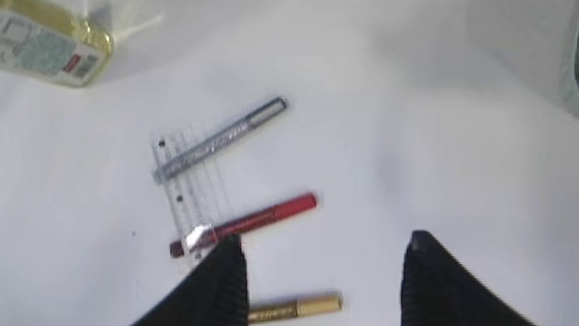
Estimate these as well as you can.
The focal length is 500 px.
(1) What lateral direction in this image must the ruler at pixel (195, 184) travel to become aligned with the gripper?
Solution: right
(2) Along the horizontal axis, is the red glue pen at pixel (255, 220) to the left of the gripper?
Solution: yes
(3) If the gripper were moved 0.15 meters forward, would its fingertips pass beyond the ruler at pixel (195, 184)?
Solution: no
